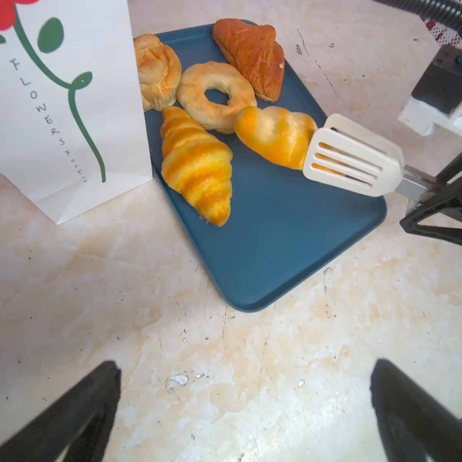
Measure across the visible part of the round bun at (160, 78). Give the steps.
Real size: about 8.6 cm
Endpoints: (155, 35), (164, 107)
Apparent size = sqrt((164 - 155)^2 + (107 - 35)^2) = 73 px
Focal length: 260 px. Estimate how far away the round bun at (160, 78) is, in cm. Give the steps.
Depth = focal length * real size / apparent size = 260 * 8.6 / 73 = 30.6 cm
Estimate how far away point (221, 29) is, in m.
0.386
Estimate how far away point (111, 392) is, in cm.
9.7
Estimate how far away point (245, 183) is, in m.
0.336
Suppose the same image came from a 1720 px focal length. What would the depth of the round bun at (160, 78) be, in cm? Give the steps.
Depth = focal length * real size / apparent size = 1720 * 8.6 / 73 = 202.6 cm
